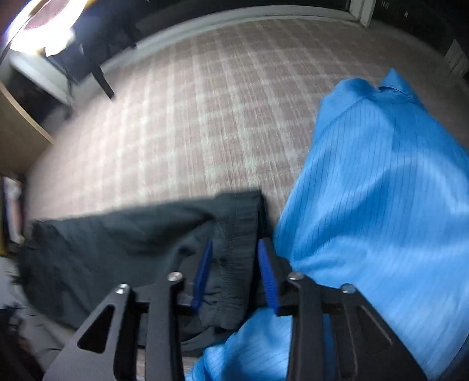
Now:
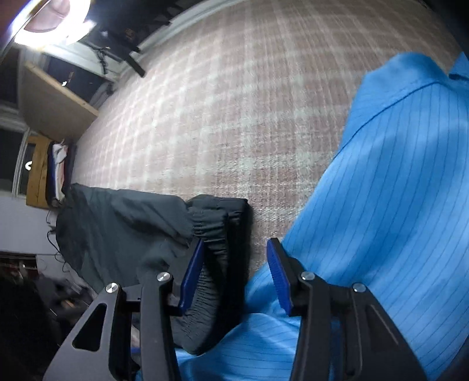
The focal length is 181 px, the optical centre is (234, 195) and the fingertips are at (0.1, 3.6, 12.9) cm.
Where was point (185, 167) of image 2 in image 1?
[192, 173]
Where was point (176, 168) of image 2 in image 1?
[182, 176]
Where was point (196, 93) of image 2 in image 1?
[187, 111]
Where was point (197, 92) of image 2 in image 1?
[188, 110]
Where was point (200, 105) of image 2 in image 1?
[195, 122]
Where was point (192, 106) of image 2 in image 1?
[186, 123]
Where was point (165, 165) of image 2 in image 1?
[167, 175]
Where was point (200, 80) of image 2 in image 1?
[188, 100]
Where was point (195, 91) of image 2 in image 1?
[185, 110]
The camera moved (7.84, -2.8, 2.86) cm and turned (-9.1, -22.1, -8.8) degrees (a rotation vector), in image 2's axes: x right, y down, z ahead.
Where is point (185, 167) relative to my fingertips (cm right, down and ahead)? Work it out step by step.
In image 1: (192, 173)
Lens distortion: small
Corrected for the turn = (192, 173) rotated by (9.1, 22.1, 8.8) degrees = (269, 142)
Parallax in x = 269 - 185 = 84 px
Pixels from centre = 269 - 234 = 35 px
Depth = (focal length * move right - pixels from centre * move ahead) / parallax = (181 * 7.84 - 35 * 2.86) / 84 = (1419.04 - 100.1) / 84 = 1318.94 / 84 = 15.7 cm
Right of the camera ≈ -4.4 cm
Down from the camera ≈ -2.5 cm
Offset = (right, down, depth) - fingertips = (-4.4, -2.5, 15.7) - (0.1, 3.6, 12.9) = (-4.5, -6.1, 2.8) cm
Between the fingers? no
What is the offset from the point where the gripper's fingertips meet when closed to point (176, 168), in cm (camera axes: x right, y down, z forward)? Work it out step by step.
In image 1: (182, 176)
Lens distortion: small
Corrected for the turn = (182, 176) rotated by (9.1, 22.1, 8.8) degrees = (258, 145)
Parallax in x = 258 - 176 = 82 px
Pixels from centre = 258 - 234 = 24 px
Depth = (focal length * move right - pixels from centre * move ahead) / parallax = (181 * 7.84 - 24 * 2.86) / 82 = (1419.04 - 68.64) / 82 = 1350.4 / 82 = 16.5 cm
Right of the camera ≈ -5.5 cm
Down from the camera ≈ -2.5 cm
Offset = (right, down, depth) - fingertips = (-5.5, -2.5, 16.5) - (0.1, 3.6, 12.9) = (-5.6, -6.1, 3.6) cm
Between the fingers? no
